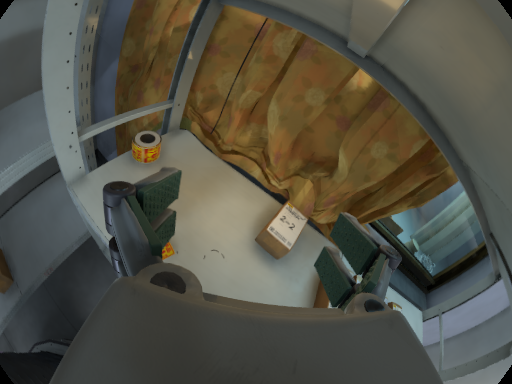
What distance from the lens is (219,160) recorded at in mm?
580

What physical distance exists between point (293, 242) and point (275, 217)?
0.247ft

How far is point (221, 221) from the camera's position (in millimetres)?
441

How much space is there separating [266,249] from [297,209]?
0.146m

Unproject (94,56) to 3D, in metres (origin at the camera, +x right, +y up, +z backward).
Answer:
(-1.043, 0.875, -0.639)

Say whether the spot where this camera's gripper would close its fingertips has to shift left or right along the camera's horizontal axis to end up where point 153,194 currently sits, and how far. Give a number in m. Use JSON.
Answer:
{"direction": "left", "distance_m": 0.049}

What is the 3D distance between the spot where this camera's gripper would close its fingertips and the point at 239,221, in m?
0.344

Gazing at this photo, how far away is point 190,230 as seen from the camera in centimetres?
38.7

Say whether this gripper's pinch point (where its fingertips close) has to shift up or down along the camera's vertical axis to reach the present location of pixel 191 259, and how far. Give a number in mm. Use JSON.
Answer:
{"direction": "down", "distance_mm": 114}

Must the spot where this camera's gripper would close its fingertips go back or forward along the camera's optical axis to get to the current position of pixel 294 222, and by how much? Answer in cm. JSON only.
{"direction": "forward", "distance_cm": 34.0}

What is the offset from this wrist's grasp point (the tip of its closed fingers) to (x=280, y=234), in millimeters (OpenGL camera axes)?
(57, -75, -294)

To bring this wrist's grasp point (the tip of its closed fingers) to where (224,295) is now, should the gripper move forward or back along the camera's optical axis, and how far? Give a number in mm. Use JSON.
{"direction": "forward", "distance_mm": 200}

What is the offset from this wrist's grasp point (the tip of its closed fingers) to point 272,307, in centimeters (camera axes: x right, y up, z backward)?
(0.4, -0.6, 8.7)

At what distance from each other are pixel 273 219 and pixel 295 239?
72 millimetres

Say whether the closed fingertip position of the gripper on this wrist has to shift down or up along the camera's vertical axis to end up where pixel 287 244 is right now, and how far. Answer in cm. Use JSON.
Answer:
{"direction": "down", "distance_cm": 9.7}

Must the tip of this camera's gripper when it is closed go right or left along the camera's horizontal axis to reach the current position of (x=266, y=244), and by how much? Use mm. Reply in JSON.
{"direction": "right", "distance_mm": 25}

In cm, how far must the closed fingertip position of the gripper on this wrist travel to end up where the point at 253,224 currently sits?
35.7

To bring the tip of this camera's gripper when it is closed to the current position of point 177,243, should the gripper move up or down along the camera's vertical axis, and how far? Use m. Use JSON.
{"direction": "down", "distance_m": 0.084}

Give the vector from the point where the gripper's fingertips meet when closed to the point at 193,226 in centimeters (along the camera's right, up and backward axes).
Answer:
(-14.0, -5.4, -27.0)

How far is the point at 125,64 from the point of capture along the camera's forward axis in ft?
1.879
